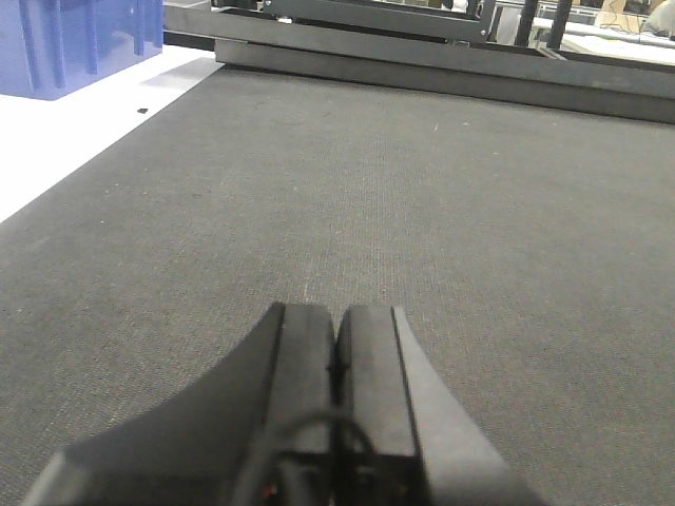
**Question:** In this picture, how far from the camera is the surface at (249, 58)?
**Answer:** It's about 117.5 cm away.

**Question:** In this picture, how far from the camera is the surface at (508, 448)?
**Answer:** It's about 25.7 cm away.

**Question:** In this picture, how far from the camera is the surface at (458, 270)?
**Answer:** It's about 40.9 cm away.

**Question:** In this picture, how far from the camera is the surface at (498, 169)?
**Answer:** It's about 63.9 cm away.

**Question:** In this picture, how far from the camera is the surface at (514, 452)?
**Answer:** It's about 25.4 cm away.

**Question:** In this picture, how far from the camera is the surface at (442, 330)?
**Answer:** It's about 33.6 cm away.

